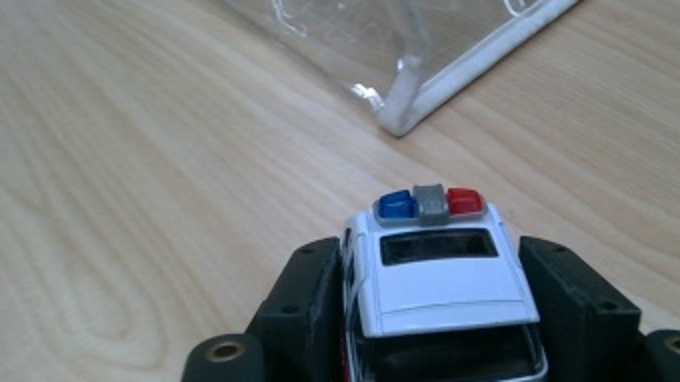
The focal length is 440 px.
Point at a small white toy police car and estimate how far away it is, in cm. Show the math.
Location: (445, 365)
Edges: (344, 333), (537, 314)
Size in pixels = sqrt((537 - 344)**2 + (333 - 314)**2) = 194 px
True size ~ 3.3 cm
Depth = focal length * true size / size in pixels = 440 * 3.3 / 194 = 7.5 cm
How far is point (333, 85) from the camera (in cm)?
17.3
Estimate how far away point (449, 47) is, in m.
0.190
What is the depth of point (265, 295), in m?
0.122
